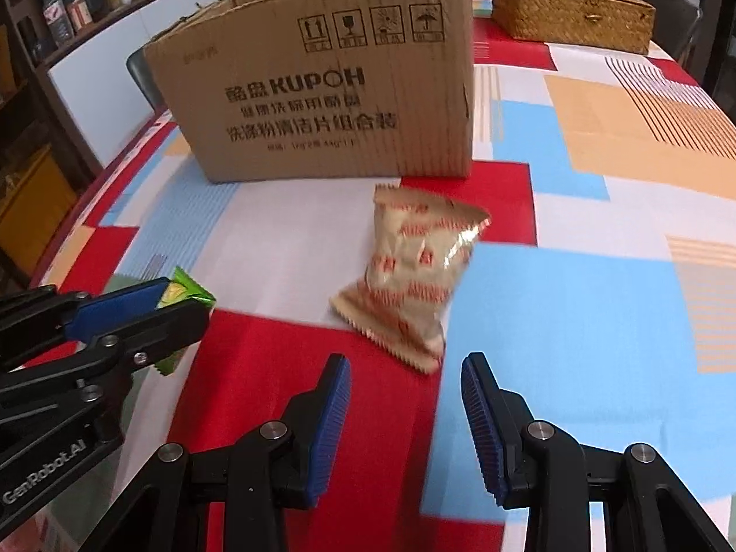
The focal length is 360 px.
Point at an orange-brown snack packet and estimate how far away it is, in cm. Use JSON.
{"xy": [424, 232], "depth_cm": 17.2}
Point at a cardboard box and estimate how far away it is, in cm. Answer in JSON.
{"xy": [341, 70], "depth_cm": 18.9}
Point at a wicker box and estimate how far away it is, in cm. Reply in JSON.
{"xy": [537, 7], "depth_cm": 39.0}
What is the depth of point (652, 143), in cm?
26.8
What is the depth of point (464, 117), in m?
0.208
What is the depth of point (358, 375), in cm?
17.7
